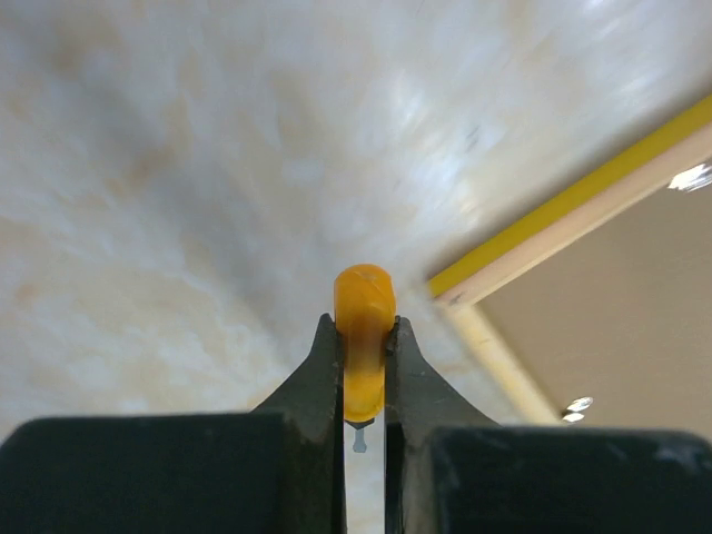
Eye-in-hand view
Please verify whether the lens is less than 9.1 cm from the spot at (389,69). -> Nope.
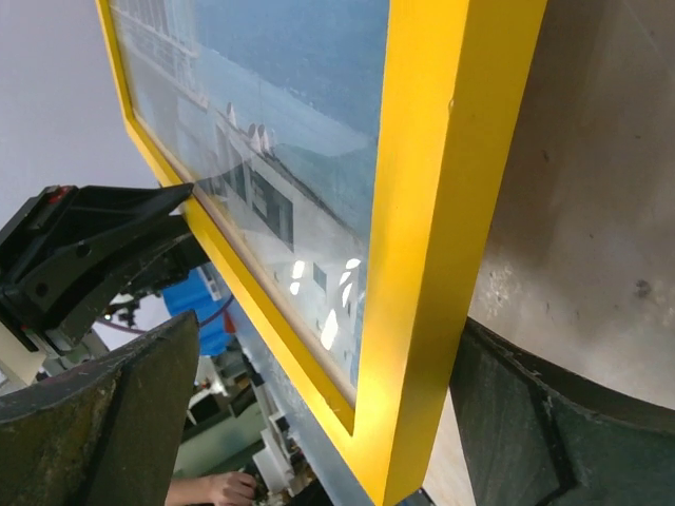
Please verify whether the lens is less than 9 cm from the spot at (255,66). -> Nope.
